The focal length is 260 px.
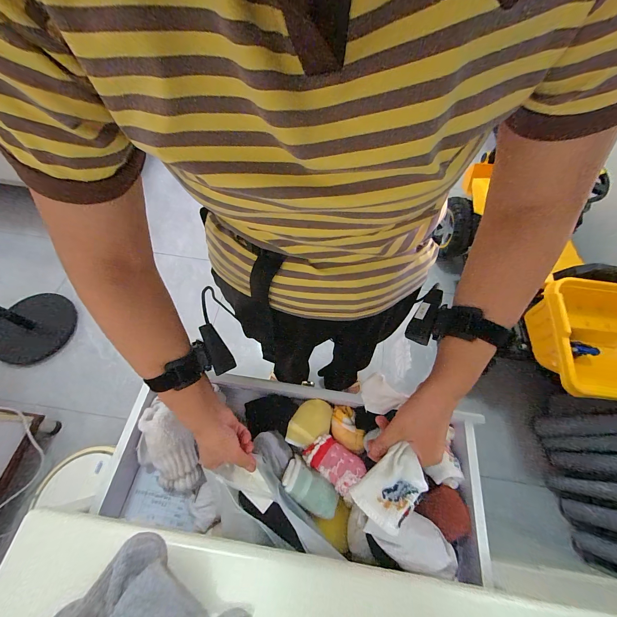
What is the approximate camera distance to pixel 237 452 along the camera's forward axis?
0.362 m

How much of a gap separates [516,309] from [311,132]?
263 mm

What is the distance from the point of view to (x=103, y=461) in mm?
885

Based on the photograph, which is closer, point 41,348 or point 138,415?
point 138,415

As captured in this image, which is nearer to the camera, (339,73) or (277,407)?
(339,73)

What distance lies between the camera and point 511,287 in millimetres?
276

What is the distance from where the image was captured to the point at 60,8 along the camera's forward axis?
12.2cm

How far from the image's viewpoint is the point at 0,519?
80.5 cm

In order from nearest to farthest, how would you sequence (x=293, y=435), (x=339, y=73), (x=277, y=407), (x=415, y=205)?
(x=339, y=73), (x=415, y=205), (x=293, y=435), (x=277, y=407)

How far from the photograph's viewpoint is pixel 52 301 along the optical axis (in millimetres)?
1173

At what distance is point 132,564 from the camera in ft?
1.020

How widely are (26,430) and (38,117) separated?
3.811 ft

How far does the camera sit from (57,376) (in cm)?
105.2

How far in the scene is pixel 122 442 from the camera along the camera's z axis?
1.366ft

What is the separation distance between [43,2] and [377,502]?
43.7 cm

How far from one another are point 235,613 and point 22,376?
1269 millimetres

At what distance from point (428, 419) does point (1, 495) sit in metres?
1.272

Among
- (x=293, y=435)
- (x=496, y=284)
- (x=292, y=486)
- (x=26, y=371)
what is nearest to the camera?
(x=496, y=284)

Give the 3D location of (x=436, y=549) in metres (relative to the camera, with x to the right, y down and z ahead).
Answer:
(0.175, 0.329, 0.360)

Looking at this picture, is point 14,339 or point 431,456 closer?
point 431,456

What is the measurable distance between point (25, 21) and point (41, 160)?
7.6 cm

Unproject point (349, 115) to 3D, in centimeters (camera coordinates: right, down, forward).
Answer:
(2.4, -11.5, 15.8)

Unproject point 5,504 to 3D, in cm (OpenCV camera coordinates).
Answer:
(-93.8, 60.7, 81.8)
